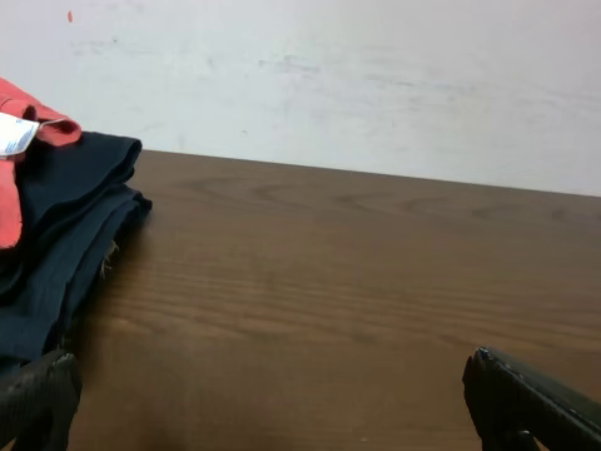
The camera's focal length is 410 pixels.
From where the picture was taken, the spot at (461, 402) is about 30.0 centimetres away.
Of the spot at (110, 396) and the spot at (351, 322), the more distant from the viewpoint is the spot at (351, 322).
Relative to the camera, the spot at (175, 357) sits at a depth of 28.6 centimetres.
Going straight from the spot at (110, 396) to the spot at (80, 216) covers 12.2 centimetres.
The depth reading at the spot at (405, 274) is 42.3 centimetres.
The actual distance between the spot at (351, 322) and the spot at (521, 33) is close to 47.2 centimetres.
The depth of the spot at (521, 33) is 55.9 centimetres.
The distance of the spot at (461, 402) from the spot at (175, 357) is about 20.9 centimetres.
